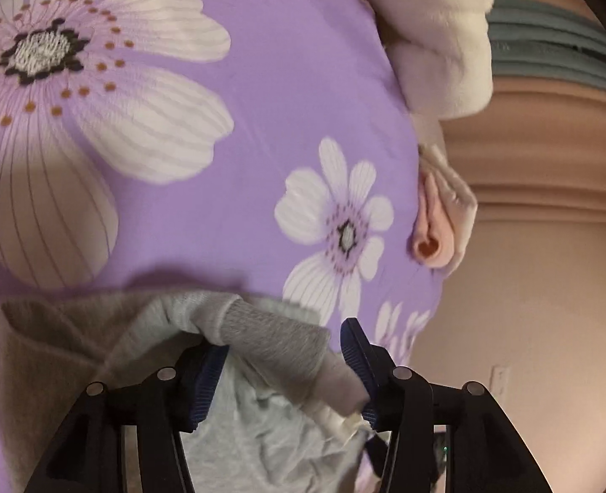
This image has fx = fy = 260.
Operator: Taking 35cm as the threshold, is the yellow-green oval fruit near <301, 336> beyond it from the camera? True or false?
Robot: no yellow-green oval fruit visible
Operator: Point to a purple flowered bed cover, then give the depth in cm.
Robot: <273, 107>, 19.8cm
Operator: Locate a folded pink garment and estimate the distance from the camera (cm).
Robot: <437, 222>, 47.5cm
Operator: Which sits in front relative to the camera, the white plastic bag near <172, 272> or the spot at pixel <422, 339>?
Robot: not in this picture
